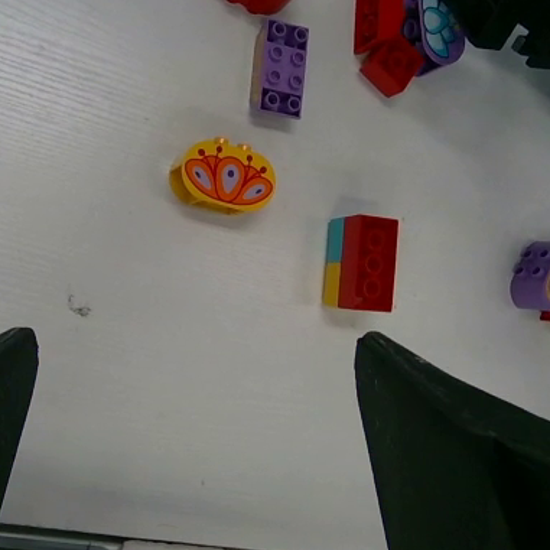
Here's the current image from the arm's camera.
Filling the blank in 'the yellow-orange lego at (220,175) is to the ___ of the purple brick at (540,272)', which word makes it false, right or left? right
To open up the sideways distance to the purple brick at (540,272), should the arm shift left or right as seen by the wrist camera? left
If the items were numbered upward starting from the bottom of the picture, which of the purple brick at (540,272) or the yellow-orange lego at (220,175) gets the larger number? the yellow-orange lego
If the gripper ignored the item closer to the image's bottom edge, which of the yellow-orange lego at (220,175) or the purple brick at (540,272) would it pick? the yellow-orange lego
